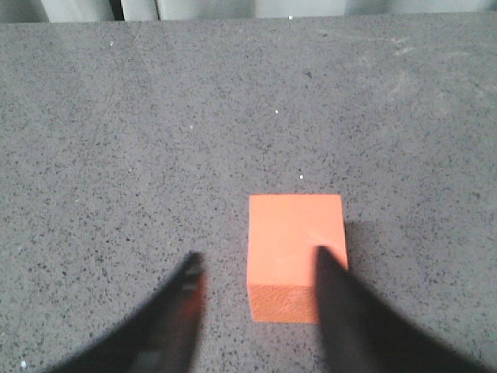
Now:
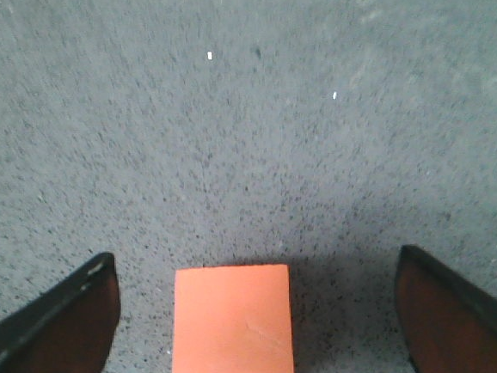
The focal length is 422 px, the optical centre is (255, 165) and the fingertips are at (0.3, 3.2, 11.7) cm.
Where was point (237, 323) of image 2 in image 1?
[299, 233]
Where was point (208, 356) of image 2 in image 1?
[276, 253]
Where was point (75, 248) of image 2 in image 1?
[157, 208]
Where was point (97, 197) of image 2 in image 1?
[176, 172]
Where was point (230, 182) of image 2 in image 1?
[286, 165]
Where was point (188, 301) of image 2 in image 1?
[260, 216]
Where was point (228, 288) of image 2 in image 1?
[292, 209]
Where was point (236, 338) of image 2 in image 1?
[300, 242]
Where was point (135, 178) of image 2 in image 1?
[207, 159]
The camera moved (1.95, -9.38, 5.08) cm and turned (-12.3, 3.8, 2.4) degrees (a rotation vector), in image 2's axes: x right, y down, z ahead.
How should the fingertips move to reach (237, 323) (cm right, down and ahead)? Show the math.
In image 1: (299, 233)
Lens distortion: small
Without the rotation = (299, 233) rotated by (12.3, -3.8, -2.4) degrees = (271, 140)
Shift in y = 140 - 323 = -183 px
Pixels from centre = 140 - 165 = -25 px
Depth = (focal length * move down - pixels from centre * move ahead) / shift = (422 * (-9.38) - (-25) * 5.08) / (-183) = (-3958.36 - (-127)) / (-183) = -3831.36 / (-183) = 20.9 cm
Right of the camera = (x - centre x) * depth / focal length = (237 - 255) * 20.9 / 422 = -0.9 cm
Down from the camera = (y - centre y) * depth / focal length = (323 - 165) * 20.9 / 422 = 7.8 cm
From the fingertips = (right, down, depth) - fingertips = (-0.9, 7.8, 20.9) - (0.3, 3.2, 11.7) = (-1.2, 4.6, 9.2) cm
Between the fingers? no
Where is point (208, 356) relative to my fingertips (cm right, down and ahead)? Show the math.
In image 1: (276, 253)
Lens distortion: small
Without the rotation = (276, 253) rotated by (12.3, -3.8, -2.4) degrees = (249, 161)
Shift in y = 161 - 356 = -195 px
Pixels from centre = 161 - 165 = -4 px
Depth = (focal length * move down - pixels from centre * move ahead) / shift = (422 * (-9.38) - (-4) * 5.08) / (-195) = (-3958.36 - (-20.32)) / (-195) = -3938.04 / (-195) = 20.2 cm
Right of the camera ~ -2.2 cm
Down from the camera ~ 9.0 cm
From the fingertips = (right, down, depth) - fingertips = (-2.2, 9.0, 20.2) - (0.3, 3.2, 11.7) = (-2.5, 5.8, 8.5) cm
Between the fingers? no
